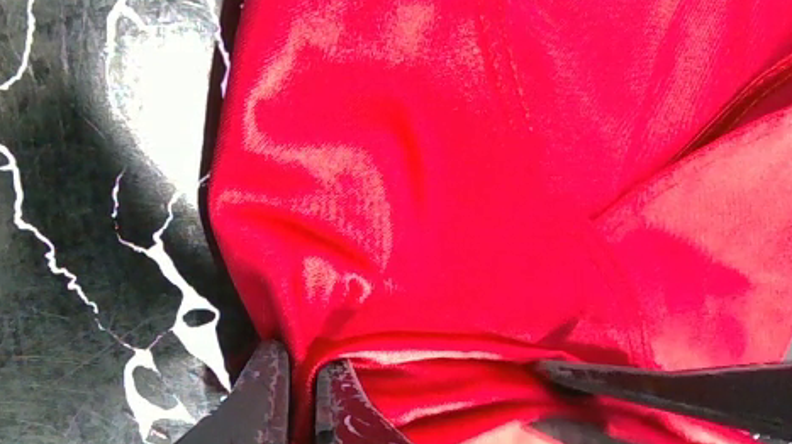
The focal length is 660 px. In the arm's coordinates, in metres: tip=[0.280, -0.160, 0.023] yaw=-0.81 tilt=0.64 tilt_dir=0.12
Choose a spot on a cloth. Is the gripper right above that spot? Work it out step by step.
Cloth: at (540, 117)
Spot straight below the gripper: (309, 361)
Offset right in the image ≈ 0.065 m
Offset up in the image ≈ 0.050 m
Image right, in the arm's axes = (cos(yaw), sin(yaw)) = (cos(-0.81), sin(-0.81)) = (0.689, -0.724)
Image up, in the arm's axes = (-sin(yaw), cos(yaw)) = (0.724, 0.689)
Move = offset right × image right + offset up × image up = 0.065 × (0.689, -0.724) + 0.050 × (0.724, 0.689) = (0.081, -0.013) m
Goal = tip + move = (0.280, -0.160) + (0.081, -0.013) = (0.361, -0.173) m
Length of the move = √(0.081² + (-0.013)²) = 0.082 m
Lined up (within 0.02 m)? 0.082 ≥ 0.02, so no
